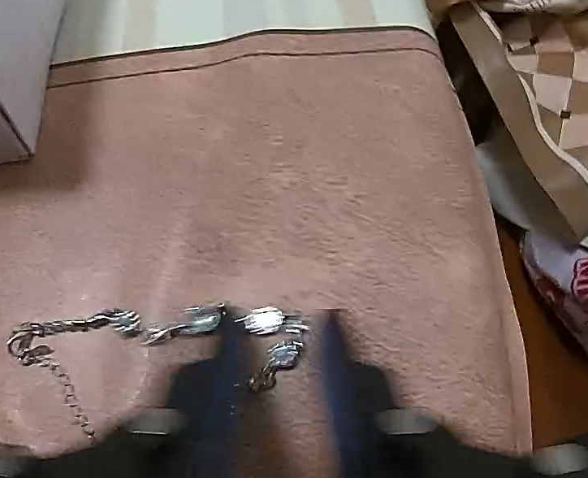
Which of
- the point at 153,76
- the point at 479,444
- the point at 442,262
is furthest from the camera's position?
the point at 153,76

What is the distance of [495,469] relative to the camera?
0.07 m

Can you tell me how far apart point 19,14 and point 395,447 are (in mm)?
163

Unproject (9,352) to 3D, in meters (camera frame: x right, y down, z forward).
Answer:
(-0.082, 0.034, 0.126)

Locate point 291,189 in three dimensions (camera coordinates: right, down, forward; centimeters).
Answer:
(-0.1, -1.5, 15.1)

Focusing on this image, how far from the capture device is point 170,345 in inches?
5.14

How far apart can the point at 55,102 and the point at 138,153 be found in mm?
42

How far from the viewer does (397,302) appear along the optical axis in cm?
13.8

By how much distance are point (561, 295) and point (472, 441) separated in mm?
459

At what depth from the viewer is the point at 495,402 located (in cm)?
12.8

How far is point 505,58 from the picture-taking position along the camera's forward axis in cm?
48.7

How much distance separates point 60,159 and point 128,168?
0.083 feet

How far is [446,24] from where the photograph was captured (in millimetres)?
520

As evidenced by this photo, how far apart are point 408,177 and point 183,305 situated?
0.08 meters

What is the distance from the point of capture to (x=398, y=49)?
0.17m

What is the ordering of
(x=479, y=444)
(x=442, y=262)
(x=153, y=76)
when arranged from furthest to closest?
1. (x=153, y=76)
2. (x=442, y=262)
3. (x=479, y=444)

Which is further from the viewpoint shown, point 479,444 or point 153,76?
point 153,76

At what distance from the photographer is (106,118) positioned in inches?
6.26

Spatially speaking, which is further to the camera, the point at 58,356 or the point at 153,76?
the point at 153,76

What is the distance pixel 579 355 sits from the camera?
0.57 m

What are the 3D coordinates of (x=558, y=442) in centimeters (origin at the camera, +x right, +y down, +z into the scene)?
(32.9, 26.0, 52.7)

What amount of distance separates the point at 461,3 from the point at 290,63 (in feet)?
1.39

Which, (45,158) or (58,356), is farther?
(45,158)
